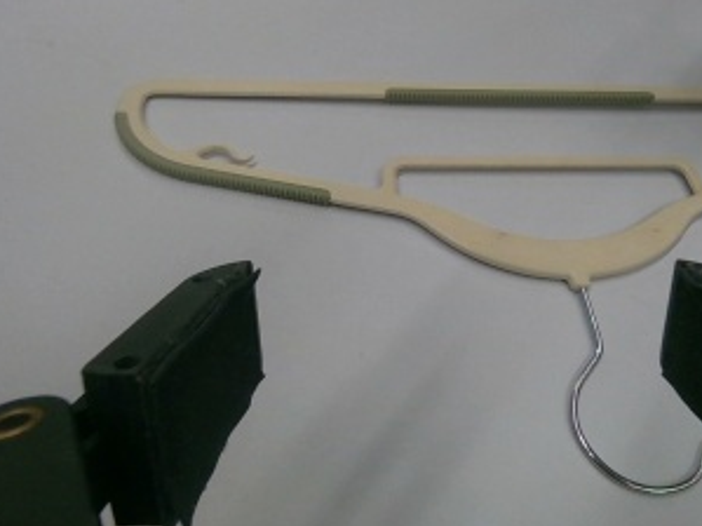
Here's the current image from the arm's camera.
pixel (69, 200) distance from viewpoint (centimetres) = 23
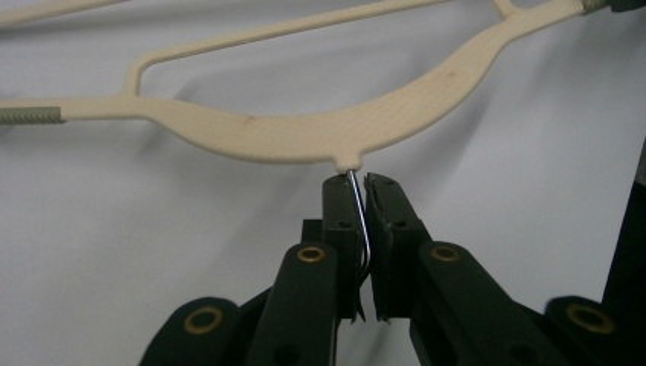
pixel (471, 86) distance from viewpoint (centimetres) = 9
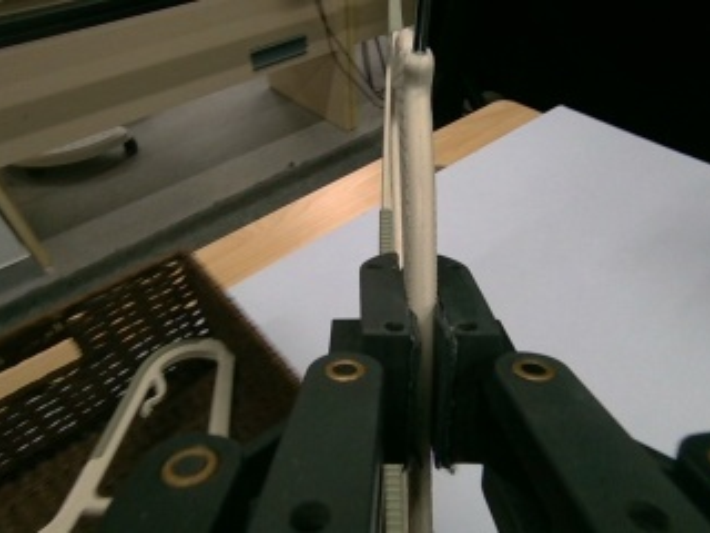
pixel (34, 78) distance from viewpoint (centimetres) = 117
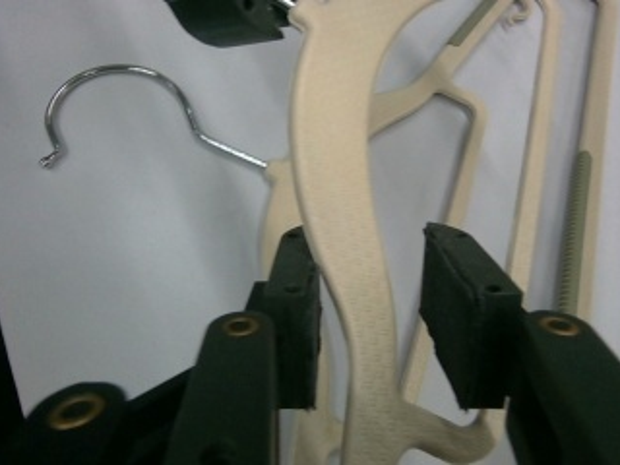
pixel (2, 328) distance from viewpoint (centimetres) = 12
